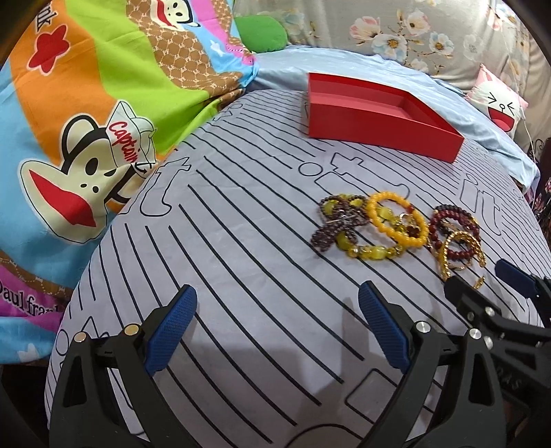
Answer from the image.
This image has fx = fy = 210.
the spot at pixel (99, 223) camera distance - 222 mm
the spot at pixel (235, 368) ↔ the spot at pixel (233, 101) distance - 488 mm
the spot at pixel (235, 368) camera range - 100 mm
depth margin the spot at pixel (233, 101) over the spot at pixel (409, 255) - 273 mm
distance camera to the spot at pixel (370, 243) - 155 mm
